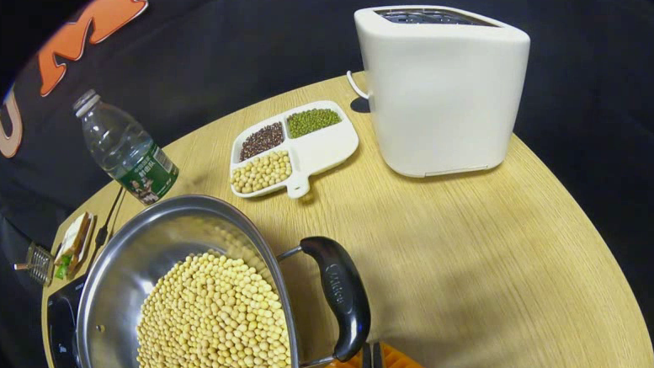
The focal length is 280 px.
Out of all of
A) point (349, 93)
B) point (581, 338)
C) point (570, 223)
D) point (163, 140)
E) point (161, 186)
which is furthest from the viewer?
point (163, 140)

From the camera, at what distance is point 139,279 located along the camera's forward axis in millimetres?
222

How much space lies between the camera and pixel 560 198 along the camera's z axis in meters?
0.17

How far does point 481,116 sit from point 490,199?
81mm

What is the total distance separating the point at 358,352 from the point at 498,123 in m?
0.20

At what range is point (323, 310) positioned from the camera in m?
0.17

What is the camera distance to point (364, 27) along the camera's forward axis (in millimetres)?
158

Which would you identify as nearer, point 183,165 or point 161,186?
point 161,186

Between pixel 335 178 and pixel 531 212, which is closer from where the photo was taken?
pixel 531 212

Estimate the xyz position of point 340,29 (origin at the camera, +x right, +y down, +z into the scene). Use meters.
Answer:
(0.011, -0.348, 0.451)

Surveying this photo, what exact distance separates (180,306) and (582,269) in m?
0.34

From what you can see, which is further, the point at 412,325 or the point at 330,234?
the point at 330,234

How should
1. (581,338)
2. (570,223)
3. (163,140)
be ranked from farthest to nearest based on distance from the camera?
(163,140) → (570,223) → (581,338)

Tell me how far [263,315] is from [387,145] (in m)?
0.18

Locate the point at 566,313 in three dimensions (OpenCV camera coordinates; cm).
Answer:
(16.1, 9.2, 10.6)

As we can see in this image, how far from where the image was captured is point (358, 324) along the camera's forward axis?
3.87 inches

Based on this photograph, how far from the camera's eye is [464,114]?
166 mm

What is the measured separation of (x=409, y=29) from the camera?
131 mm

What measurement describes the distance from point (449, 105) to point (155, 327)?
0.33m

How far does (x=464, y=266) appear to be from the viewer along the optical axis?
16.1 centimetres

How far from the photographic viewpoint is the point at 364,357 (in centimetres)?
10.0

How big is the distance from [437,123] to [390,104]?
36 mm

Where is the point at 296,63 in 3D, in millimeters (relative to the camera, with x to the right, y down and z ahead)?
(-69, -279, 497)
